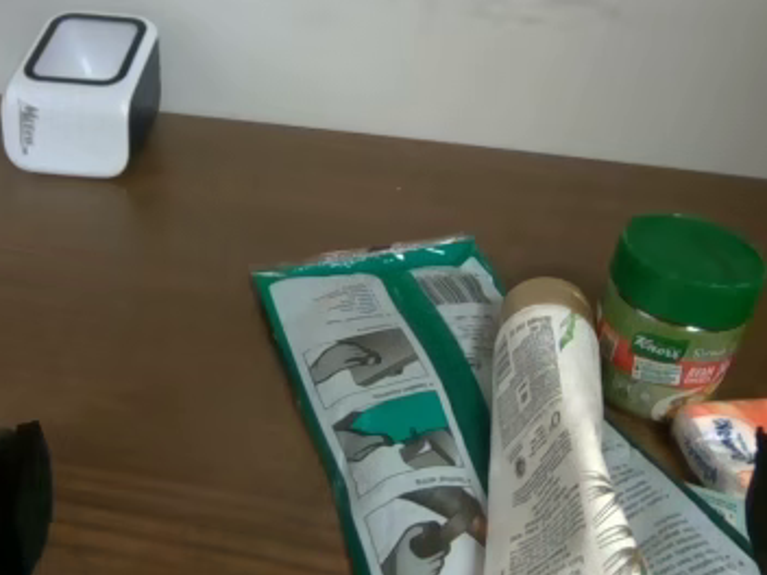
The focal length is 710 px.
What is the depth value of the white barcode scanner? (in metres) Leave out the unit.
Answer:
0.490
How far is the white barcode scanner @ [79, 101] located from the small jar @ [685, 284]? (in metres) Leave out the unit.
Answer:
0.403
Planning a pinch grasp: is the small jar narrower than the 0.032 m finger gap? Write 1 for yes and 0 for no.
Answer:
0
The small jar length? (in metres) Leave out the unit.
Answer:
0.098
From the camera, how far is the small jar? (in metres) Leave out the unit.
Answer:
0.305
